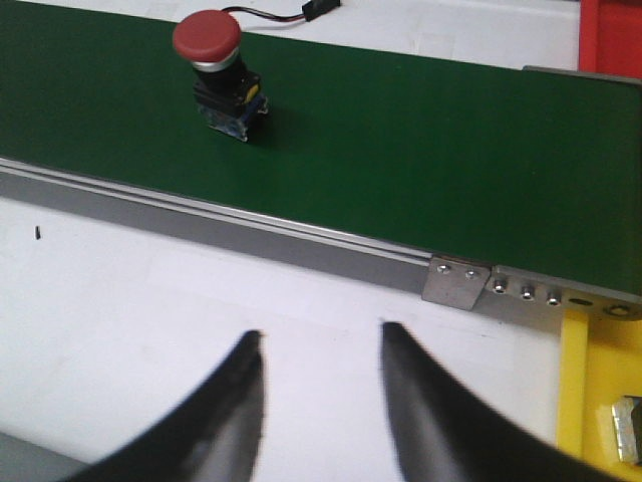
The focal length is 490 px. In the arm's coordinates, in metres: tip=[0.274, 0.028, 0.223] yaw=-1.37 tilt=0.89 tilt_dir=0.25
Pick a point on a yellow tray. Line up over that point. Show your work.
Yellow tray: pixel (602, 393)
Spot straight below the gripper: (354, 461)
Offset right in the picture ~ 0.151 m
Offset up in the picture ~ 0.035 m
Picture right, in the arm's axes = (cos(yaw), sin(yaw)) = (cos(-1.37), sin(-1.37)) = (0.199, -0.980)
Picture up, in the arm's axes = (-sin(yaw), cos(yaw)) = (0.980, 0.199)
Move = offset right * picture right + offset up * picture up = 0.151 * (0.199, -0.980) + 0.035 * (0.980, 0.199) = (0.064, -0.141) m
New position = tip + move = (0.274, 0.028) + (0.064, -0.141) = (0.338, -0.113) m
Distance to move = sqrt(0.064**2 + (-0.141)**2) = 0.155 m
Lined up already (within 0.02 m)? 0.155 >= 0.02, so no
